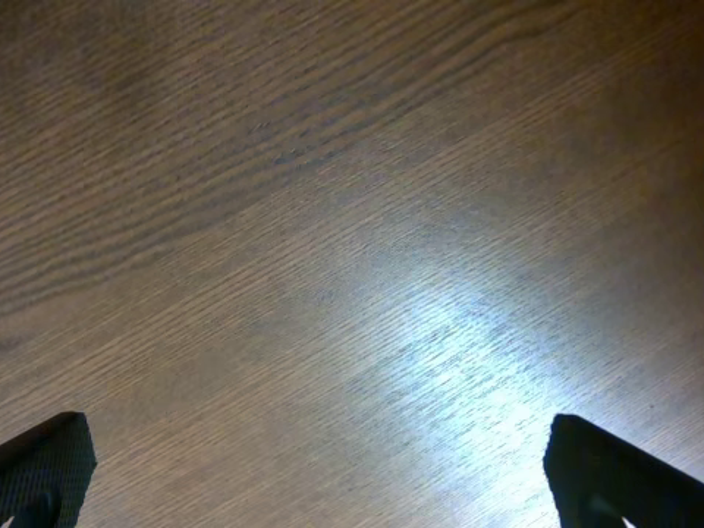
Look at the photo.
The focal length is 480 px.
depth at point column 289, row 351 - 22.9 centimeters
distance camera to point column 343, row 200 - 21.5 centimeters
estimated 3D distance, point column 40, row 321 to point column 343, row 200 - 14.2 centimeters
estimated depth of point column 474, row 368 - 26.0 centimeters
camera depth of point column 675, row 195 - 26.4 centimeters
